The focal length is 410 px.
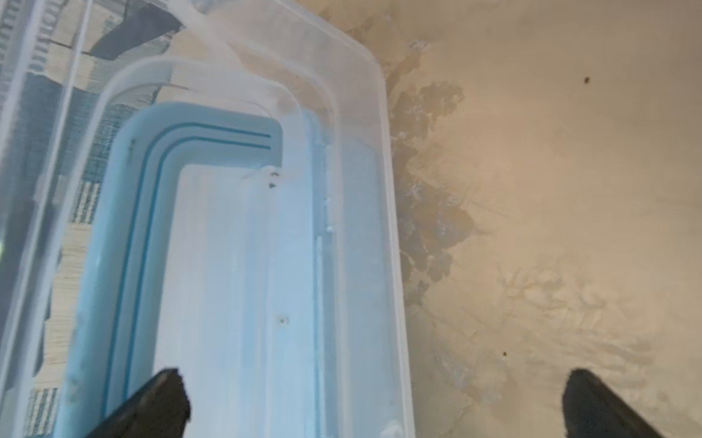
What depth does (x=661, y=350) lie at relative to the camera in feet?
0.58

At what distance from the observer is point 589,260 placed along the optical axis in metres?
0.20

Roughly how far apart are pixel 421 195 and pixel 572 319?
0.373ft

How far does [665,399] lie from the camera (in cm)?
17.3

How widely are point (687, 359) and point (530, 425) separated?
0.08 m

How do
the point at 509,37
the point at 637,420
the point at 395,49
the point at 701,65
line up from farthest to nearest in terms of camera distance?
1. the point at 395,49
2. the point at 509,37
3. the point at 701,65
4. the point at 637,420

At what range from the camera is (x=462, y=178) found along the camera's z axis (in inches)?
10.04

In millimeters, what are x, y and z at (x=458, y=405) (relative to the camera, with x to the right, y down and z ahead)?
(61, 96, 240)

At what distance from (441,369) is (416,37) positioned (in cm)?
21.9

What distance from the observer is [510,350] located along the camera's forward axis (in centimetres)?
22.2

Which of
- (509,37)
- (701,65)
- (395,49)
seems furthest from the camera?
(395,49)

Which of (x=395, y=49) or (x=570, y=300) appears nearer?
(x=570, y=300)

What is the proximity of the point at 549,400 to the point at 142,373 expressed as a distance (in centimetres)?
18.0

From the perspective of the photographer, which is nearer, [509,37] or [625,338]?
[625,338]

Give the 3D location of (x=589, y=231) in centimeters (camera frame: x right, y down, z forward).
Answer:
(12.0, 0.5, 20.0)

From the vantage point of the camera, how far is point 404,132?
0.29 metres

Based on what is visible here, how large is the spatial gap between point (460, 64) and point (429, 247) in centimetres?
11.9

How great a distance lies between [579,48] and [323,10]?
0.875ft

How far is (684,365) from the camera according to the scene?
0.556ft

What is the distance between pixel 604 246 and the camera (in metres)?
0.19

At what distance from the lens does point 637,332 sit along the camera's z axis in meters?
0.18

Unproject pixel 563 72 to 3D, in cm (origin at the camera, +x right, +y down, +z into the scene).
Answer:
(12.0, -7.8, 21.6)

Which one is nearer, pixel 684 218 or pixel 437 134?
pixel 684 218
